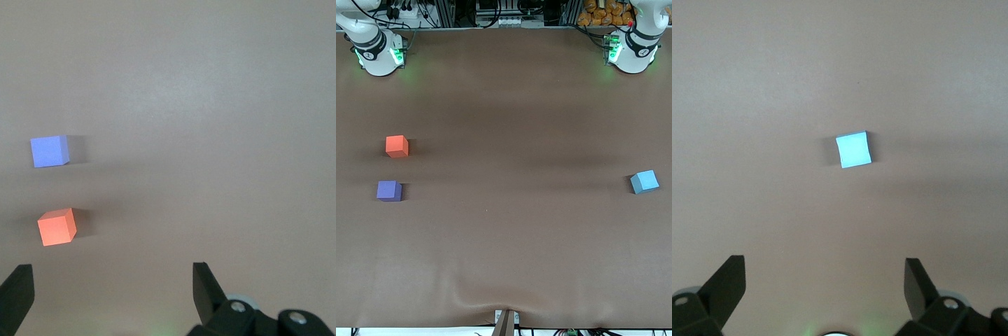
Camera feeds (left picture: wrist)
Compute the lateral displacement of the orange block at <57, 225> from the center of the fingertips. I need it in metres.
0.145 m left.
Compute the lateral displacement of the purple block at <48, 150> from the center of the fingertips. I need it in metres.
0.153 m left.
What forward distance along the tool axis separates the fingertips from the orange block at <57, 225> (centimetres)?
Around 40.8 cm to go.
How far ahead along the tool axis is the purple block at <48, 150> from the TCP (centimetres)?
39.6 cm or so.
